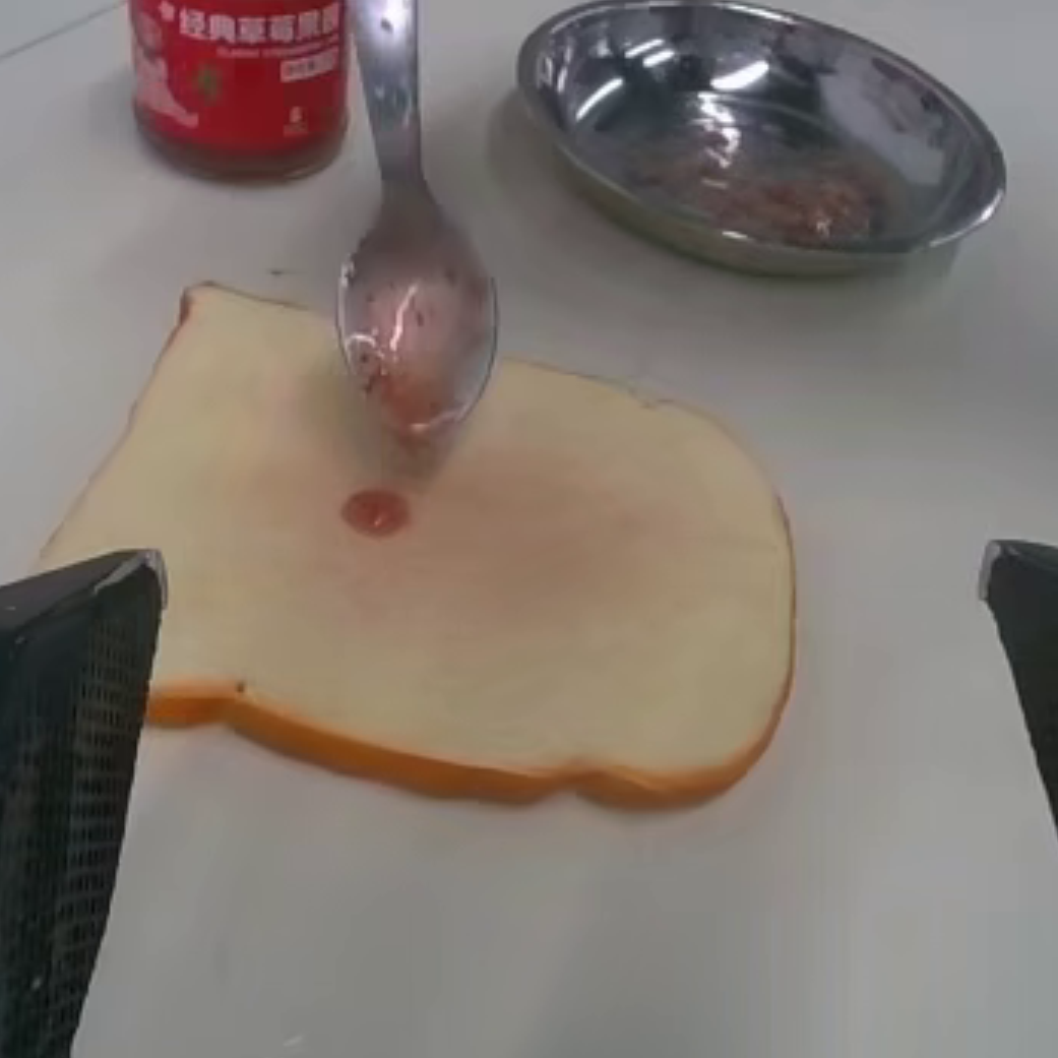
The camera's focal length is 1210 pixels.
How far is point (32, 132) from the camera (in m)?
0.315
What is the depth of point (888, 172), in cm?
34.6
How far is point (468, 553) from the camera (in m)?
0.220
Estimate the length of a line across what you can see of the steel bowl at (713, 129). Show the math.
Physical size ≈ 13.3 cm
Edges: (519, 81), (998, 200)
Apparent size = √((998 - 519)² + (200 - 81)²) = 494 px
